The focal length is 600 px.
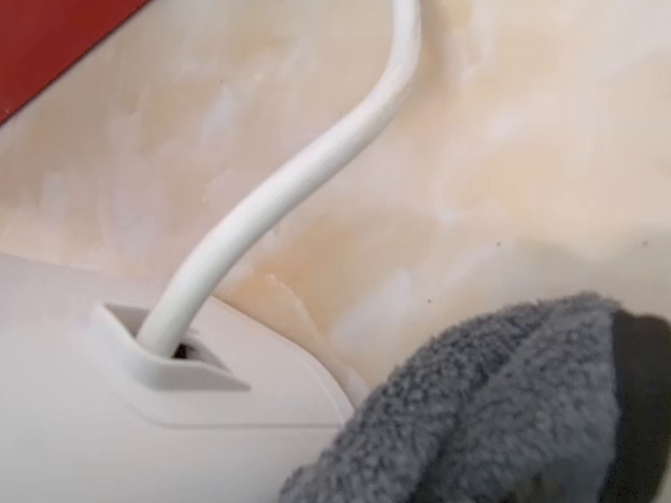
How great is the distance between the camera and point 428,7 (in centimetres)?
15.4

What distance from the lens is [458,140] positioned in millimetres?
141

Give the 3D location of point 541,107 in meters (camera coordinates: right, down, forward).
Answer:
(0.045, -0.029, 0.133)

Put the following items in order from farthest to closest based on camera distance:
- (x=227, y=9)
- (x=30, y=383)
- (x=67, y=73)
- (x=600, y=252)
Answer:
(x=67, y=73), (x=227, y=9), (x=600, y=252), (x=30, y=383)

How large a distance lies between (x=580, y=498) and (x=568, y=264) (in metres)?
0.051

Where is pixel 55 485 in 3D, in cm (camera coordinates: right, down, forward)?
(-3.5, 2.8, 7.4)

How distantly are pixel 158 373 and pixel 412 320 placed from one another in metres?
0.063

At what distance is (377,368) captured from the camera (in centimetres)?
14.0

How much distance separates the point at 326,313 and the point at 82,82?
5.58 inches

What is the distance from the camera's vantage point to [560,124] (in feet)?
0.428

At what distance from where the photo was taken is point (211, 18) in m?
0.198

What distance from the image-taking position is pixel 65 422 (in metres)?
0.081

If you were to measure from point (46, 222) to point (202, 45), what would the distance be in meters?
0.087

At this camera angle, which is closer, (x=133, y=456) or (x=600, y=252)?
(x=133, y=456)

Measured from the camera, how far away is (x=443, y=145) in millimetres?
143

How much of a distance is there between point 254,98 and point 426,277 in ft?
0.253

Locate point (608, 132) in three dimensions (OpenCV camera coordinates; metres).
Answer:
(0.056, -0.023, 0.125)

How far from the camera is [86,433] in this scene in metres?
0.081

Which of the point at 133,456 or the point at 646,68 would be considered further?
the point at 646,68

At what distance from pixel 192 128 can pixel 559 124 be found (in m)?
0.112

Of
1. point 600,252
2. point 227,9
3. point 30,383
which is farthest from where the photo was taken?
point 227,9

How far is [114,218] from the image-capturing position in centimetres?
20.4
